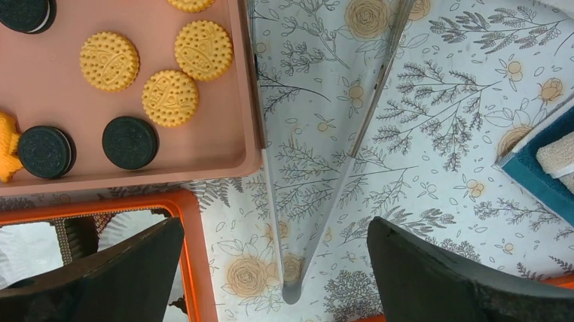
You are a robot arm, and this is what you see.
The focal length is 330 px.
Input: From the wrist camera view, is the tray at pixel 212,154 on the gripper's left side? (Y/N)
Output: Y
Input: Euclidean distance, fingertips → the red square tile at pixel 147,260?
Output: The camera can't see the red square tile from here.
